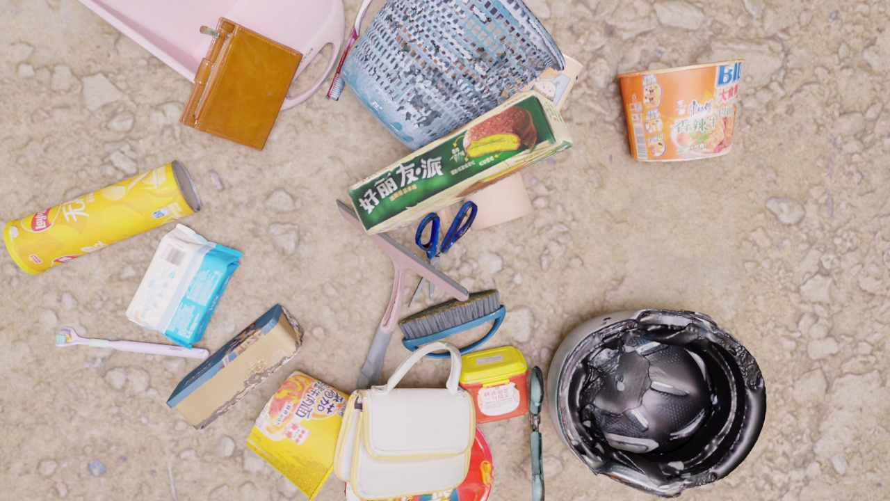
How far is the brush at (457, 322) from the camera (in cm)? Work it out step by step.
Opposite edges: (403, 343), (506, 311)
Actual size across the view ≈ 14.3 cm
Size in the image = √((506 − 403)² + (343 − 311)²) = 108 px
Focal length ≈ 640 px
Distance = focal length × actual size / size in the image = 640 × 14.3 / 108 = 84.7 cm
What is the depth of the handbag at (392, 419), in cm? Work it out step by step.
Opposite edges: (434, 341), (434, 499)
Actual size across the view ≈ 18.4 cm
Size in the image = 499 − 341 = 158 px
Distance = focal length × actual size / size in the image = 640 × 18.4 / 158 = 74.5 cm
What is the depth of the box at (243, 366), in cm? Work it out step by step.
Opposite edges: (180, 413), (295, 319)
Actual size across the view ≈ 18.8 cm
Size in the image = √((295 − 180)² + (413 − 319)²) = 149 px
Distance = focal length × actual size / size in the image = 640 × 18.8 / 149 = 80.8 cm
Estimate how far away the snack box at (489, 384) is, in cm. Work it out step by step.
Opposite edges: (494, 347), (494, 421)
Actual size across the view ≈ 9.7 cm
Size in the image = 421 − 347 = 74 px
Distance = focal length × actual size / size in the image = 640 × 9.7 / 74 = 83.9 cm
